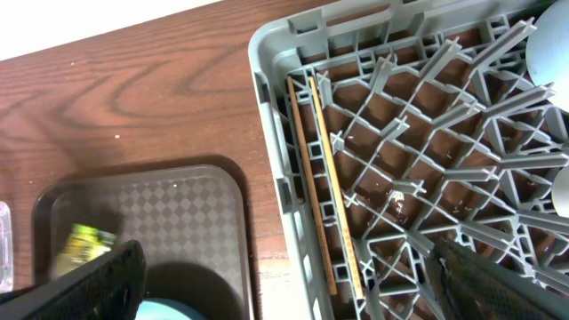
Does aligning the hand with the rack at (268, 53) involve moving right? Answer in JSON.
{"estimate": false}

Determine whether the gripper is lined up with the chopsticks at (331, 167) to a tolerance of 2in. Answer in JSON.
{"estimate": false}

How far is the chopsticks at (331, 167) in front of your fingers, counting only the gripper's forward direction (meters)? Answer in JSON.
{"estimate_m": 0.204}

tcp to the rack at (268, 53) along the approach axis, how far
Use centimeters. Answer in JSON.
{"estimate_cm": 21.7}

